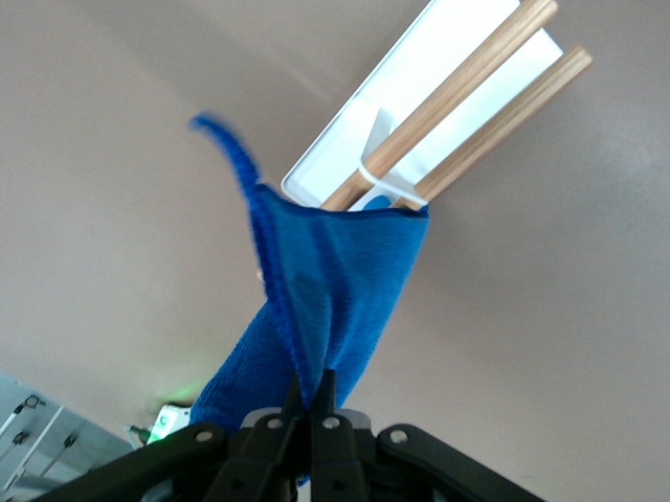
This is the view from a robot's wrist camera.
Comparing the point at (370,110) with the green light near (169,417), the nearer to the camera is the point at (370,110).
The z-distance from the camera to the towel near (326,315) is 19.4 cm.
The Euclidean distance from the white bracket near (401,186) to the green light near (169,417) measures 56.2 cm.
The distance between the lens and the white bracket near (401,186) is 26.8 cm.
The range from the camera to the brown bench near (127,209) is 45.0 cm.
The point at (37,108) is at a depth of 39.9 cm.
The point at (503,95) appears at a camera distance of 32.2 cm.
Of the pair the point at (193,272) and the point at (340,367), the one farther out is the point at (193,272).
